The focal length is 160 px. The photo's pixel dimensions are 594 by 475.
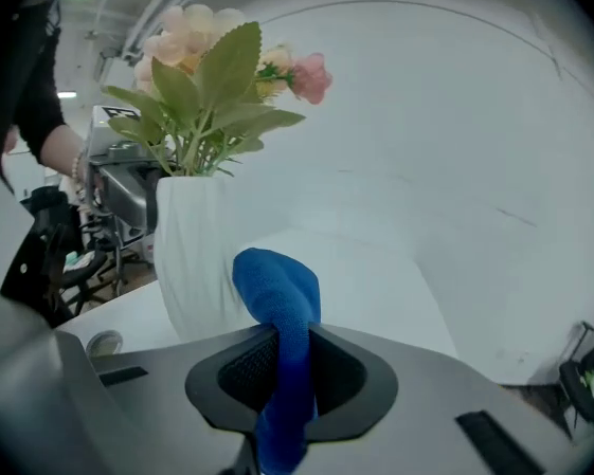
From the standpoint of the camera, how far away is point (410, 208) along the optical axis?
22.07 inches

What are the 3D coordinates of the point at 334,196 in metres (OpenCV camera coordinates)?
(0.162, -0.182, 0.680)

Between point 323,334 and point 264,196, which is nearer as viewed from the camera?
point 323,334

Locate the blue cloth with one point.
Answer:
[281, 288]

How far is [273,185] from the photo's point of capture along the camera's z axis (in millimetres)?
782

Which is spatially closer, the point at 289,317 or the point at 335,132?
the point at 289,317

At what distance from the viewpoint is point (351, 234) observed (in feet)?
2.277

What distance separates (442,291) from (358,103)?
0.919 metres

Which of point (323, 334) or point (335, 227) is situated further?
point (335, 227)

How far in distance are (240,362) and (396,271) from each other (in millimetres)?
548

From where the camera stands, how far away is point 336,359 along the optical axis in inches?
2.62

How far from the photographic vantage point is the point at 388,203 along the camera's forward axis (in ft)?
1.950

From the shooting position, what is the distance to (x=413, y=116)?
0.453m

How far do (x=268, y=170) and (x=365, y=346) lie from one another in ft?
2.715

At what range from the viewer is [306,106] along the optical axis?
1.998ft

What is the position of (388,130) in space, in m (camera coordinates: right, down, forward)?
(0.356, -0.425, 0.513)

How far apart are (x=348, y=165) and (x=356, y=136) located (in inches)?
4.87

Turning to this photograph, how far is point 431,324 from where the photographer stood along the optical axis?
25.1 cm
